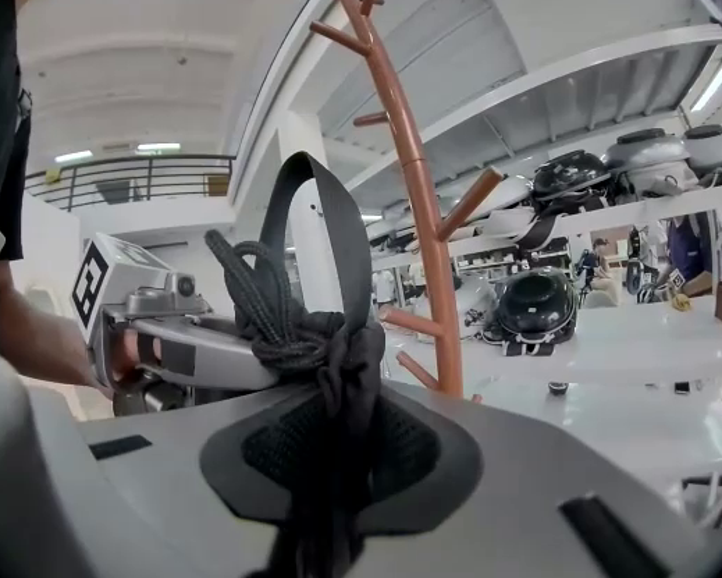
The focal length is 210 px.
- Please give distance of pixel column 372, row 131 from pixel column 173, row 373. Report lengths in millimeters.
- 2716 mm
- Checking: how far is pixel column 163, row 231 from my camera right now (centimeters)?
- 263.5 cm
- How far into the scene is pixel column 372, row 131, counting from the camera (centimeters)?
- 206.7 cm
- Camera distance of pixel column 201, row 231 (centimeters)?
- 321.2 cm
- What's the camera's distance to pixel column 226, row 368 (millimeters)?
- 104 mm
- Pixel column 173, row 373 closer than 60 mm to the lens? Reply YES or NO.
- NO
